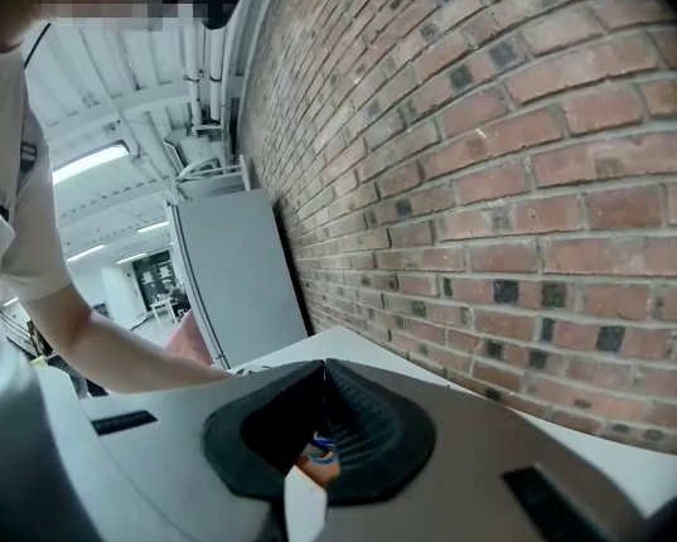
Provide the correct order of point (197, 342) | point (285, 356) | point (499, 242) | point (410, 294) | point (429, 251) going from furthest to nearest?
point (197, 342) > point (285, 356) > point (410, 294) > point (429, 251) > point (499, 242)

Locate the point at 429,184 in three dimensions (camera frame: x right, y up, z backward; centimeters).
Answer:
(17.4, 16.2, -32.6)

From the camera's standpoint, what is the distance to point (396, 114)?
0.317 metres

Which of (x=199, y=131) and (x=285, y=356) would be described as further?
(x=199, y=131)

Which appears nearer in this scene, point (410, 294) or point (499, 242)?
point (499, 242)

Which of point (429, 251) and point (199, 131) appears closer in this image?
point (429, 251)

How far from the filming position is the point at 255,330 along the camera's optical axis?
976mm

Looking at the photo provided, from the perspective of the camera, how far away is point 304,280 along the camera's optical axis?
3.576 feet

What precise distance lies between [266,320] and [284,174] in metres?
0.803

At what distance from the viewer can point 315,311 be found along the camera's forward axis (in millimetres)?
1084

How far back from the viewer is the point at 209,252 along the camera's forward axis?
2.732ft

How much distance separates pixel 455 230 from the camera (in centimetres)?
31.3

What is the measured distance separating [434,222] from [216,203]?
3.235 feet

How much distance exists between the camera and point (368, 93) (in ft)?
1.124

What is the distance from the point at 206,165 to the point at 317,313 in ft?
4.891

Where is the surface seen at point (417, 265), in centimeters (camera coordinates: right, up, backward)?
(17.7, 1.2, -41.0)

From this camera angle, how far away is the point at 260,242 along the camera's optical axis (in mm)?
979

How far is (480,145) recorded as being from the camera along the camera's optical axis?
22.5 centimetres

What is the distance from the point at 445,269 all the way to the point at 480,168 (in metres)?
0.193

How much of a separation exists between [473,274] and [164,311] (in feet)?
20.195

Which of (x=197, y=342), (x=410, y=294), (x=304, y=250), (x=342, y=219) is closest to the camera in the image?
(x=410, y=294)

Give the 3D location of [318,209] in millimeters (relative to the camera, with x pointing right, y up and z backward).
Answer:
(-76, 235, -707)

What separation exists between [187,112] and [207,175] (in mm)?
1074
